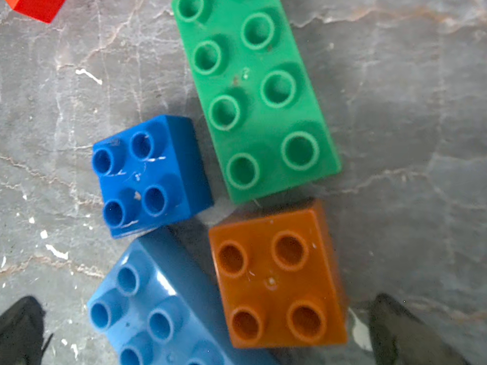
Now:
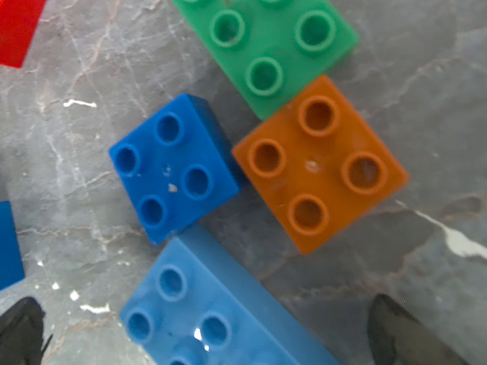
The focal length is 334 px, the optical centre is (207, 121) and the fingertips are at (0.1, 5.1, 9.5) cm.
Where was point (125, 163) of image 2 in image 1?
[101, 163]
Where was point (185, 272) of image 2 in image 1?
[139, 272]
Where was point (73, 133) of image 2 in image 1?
[77, 99]
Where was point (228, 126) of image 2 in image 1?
[204, 148]
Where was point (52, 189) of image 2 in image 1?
[49, 141]
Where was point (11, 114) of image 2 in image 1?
[32, 61]
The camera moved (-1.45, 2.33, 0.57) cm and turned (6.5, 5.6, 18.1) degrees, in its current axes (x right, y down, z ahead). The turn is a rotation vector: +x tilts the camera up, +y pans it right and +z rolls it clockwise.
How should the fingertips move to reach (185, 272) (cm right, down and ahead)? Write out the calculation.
Same point in image 1: (139, 272)
Lens distortion: small
With the camera's turn undone = (139, 272) rotated by (-6.5, -5.6, -18.1) degrees = (161, 344)
Shift in y = 344 - 272 = 72 px
Pixels from centre = 344 - 121 = 223 px
Depth = (focal length · move down - pixels from centre · move ahead) / shift = (334 · 2.33 - 223 · 0.57) / 72 = (778.22 - 127.11) / 72 = 651.11 / 72 = 9.0 cm
Right of the camera ≈ -0.6 cm
Down from the camera ≈ 3.8 cm
From the fingertips = (right, down, depth) - fingertips = (-0.6, 3.8, 9.0) - (0.1, 5.1, 9.5) = (-0.7, -1.3, -0.5) cm
Between the fingers? maybe
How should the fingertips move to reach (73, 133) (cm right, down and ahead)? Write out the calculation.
Same point in image 1: (77, 99)
Lens distortion: small
With the camera's turn undone = (77, 99) rotated by (-6.5, -5.6, -18.1) degrees = (43, 185)
Shift in y = 185 - 133 = 52 px
Pixels from centre = 185 - 121 = 64 px
Depth = (focal length · move down - pixels from centre · move ahead) / shift = (334 · 2.33 - 64 · 0.57) / 52 = (778.22 - 36.48) / 52 = 741.74 / 52 = 14.3 cm
Right of the camera = (x - centre x) · depth / focal length = (73 - 207) · 14.3 / 334 = -5.7 cm
Down from the camera = (y - centre y) · depth / focal length = (133 - 121) · 14.3 / 334 = 0.5 cm
From the fingertips = (right, down, depth) - fingertips = (-5.7, 0.5, 14.3) - (0.1, 5.1, 9.5) = (-5.8, -4.6, 4.8) cm
Between the fingers? no
